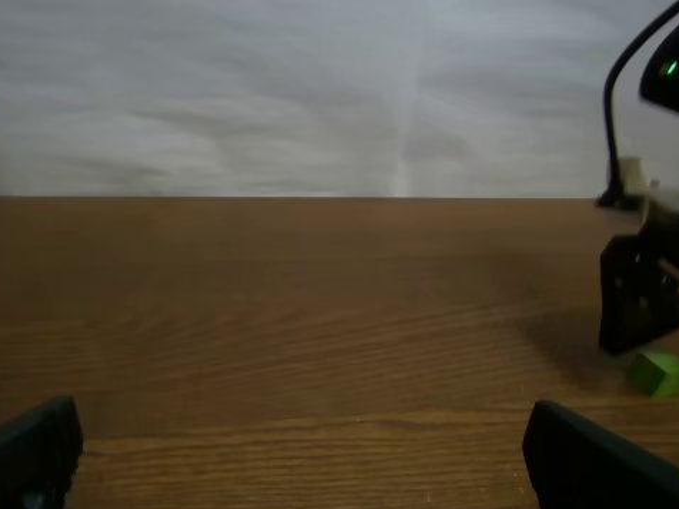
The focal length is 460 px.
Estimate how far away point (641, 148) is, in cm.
69.5
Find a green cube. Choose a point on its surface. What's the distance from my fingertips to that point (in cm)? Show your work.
Where the fingertips would meet: at (298, 428), depth ≈ 9.7 cm
Green cube: at (658, 374), depth ≈ 35.1 cm
Ahead = object depth - fingertip depth = 35.1 - 9.7 = 25.4 cm
Right of the fingertips ≈ 27.6 cm
Down from the fingertips ≈ 5.4 cm
Straight-line distance = sqrt(ahead^2 + right^2 + down^2) = sqrt(25.4^2 + 27.6^2 + 5.4^2) = 37.9 cm
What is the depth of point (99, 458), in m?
0.280
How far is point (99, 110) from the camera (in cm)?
56.5
